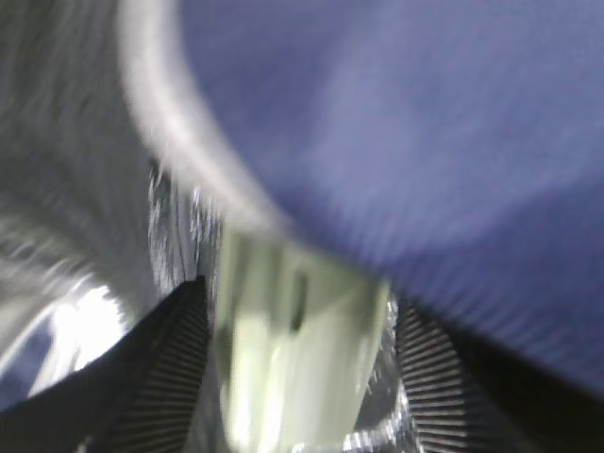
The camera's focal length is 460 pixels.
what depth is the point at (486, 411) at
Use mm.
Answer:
66 millimeters
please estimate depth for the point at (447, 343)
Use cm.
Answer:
8.5 centimeters
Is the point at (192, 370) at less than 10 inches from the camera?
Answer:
yep
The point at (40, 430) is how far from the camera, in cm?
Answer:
6.0 centimeters
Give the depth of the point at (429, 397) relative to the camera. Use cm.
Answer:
9.0 centimeters
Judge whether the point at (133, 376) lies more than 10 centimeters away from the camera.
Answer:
nope
